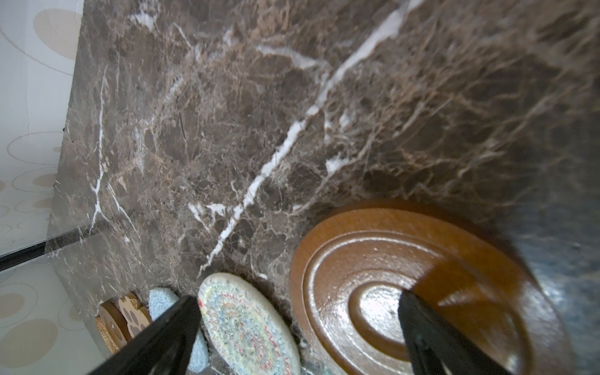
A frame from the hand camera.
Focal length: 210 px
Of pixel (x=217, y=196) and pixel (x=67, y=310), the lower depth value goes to pixel (x=217, y=196).
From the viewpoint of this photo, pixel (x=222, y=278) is 16cm away.
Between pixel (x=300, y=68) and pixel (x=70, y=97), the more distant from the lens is pixel (x=70, y=97).
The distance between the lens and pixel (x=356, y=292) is 10cm.
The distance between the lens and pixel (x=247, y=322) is 16cm.
